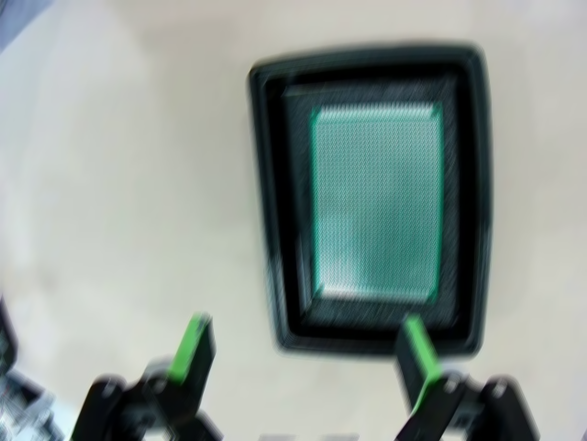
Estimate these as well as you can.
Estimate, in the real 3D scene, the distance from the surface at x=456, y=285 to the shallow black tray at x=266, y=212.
13.1 cm
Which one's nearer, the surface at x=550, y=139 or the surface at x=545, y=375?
the surface at x=550, y=139
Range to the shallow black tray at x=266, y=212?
20.2 cm
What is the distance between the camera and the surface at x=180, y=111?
23.7 cm
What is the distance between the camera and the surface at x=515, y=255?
18.8 cm
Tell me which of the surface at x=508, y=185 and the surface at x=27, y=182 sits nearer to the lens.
the surface at x=508, y=185
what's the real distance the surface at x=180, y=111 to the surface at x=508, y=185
24.2 cm
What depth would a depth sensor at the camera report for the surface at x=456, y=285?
19.5 cm
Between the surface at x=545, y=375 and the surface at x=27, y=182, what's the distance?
58.6 cm
